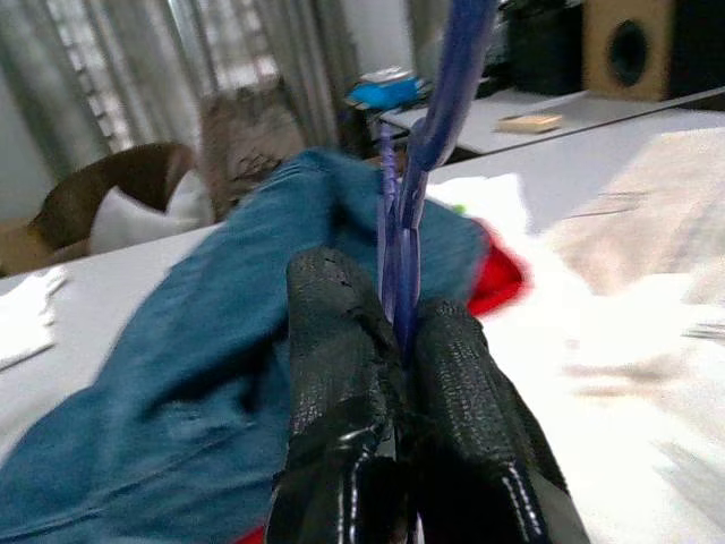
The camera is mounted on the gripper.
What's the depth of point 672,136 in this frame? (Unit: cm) 40.9 centimeters
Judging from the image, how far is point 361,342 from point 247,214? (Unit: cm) 21.9 centimeters
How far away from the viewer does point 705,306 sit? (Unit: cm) 19.1 centimeters
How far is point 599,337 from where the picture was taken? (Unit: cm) 19.4 centimeters
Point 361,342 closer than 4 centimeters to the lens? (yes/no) no
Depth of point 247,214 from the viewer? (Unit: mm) 270 millimeters
